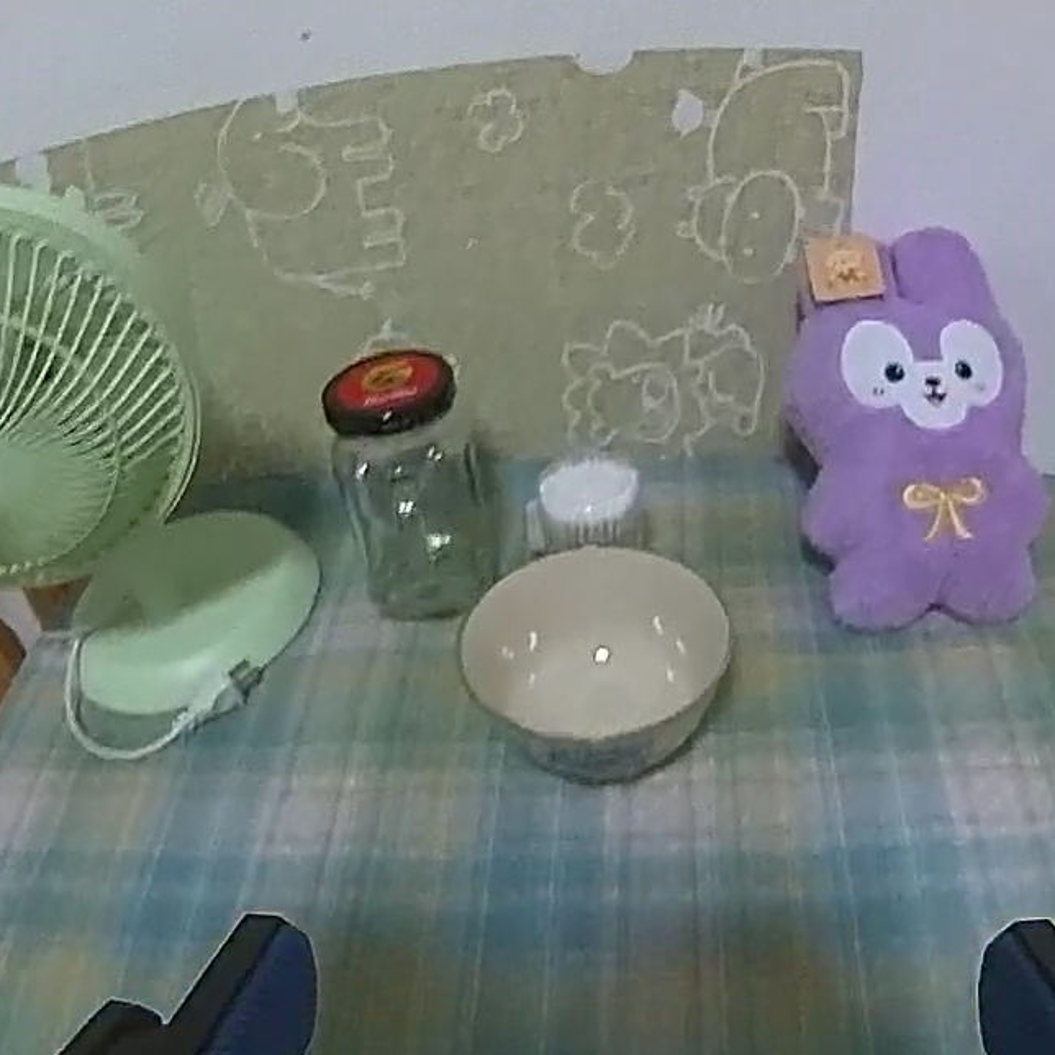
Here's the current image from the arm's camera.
Estimate how far from the lens the bowl is. (in inches)
19.8

To pick up the jar seen at (410, 477), how wide is it across in inches?
2.9

What's the overall length of the jar seen at (410, 477) in inches?
6.0

depth from camera for the jar seen at (410, 477)
(in inches)
19.7

